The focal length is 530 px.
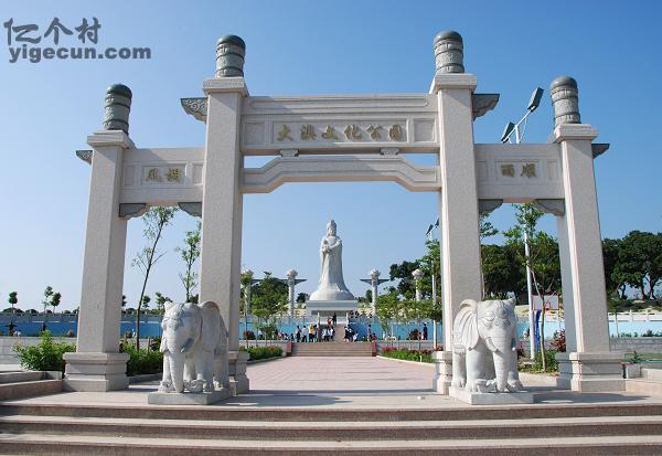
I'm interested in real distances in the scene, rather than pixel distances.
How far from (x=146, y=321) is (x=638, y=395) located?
1597 inches

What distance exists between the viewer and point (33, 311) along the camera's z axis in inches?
2313

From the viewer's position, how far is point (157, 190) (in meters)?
9.44

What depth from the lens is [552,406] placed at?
652cm

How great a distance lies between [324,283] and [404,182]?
28303 millimetres

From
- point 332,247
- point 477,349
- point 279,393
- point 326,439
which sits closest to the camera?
point 326,439

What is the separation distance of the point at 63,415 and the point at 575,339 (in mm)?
7832

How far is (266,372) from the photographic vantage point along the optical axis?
16109 mm

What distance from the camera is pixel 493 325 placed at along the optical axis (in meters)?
6.87

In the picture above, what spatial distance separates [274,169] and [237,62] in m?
2.08

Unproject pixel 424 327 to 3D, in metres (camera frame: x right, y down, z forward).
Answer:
(6.67, 7.11, 38.12)

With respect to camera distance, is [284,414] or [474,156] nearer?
[284,414]

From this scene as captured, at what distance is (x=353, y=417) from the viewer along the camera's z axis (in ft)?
21.0

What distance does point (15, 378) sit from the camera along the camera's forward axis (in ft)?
27.5

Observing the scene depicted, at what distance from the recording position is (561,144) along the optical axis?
30.9ft

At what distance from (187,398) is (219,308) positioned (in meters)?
1.69

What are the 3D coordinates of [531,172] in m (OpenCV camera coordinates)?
(3.52, -0.97, 9.38)

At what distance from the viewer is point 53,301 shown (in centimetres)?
6109

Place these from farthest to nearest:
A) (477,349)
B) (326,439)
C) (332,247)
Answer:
1. (332,247)
2. (477,349)
3. (326,439)

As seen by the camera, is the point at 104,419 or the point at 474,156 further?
the point at 474,156

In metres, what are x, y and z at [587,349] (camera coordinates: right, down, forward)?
(4.23, 2.00, 8.77)

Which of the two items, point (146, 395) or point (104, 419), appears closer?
point (104, 419)

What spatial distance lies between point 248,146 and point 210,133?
0.70 m
